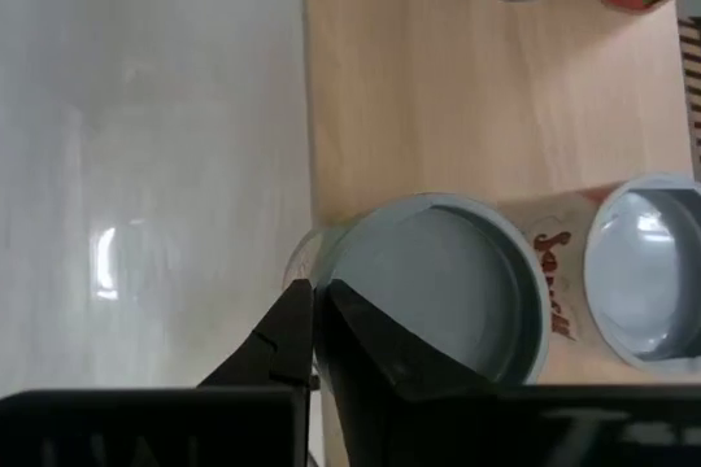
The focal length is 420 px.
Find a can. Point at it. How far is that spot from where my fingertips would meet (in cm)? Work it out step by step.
Where the fingertips would meet: pixel (329, 305), depth ≈ 10.9 cm
Can: pixel (614, 234), depth ≈ 13.5 cm
Forward = object depth - fingertip depth = 13.5 - 10.9 = 2.6 cm
Right of the fingertips ≈ 9.5 cm
Down from the fingertips ≈ -1.8 cm
Distance = sqrt(forward^2 + right^2 + down^2) = sqrt(2.6^2 + 9.5^2 + (-1.8)^2) = 10.0 cm
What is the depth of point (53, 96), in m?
0.293
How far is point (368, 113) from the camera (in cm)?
18.2
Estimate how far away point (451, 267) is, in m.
0.116
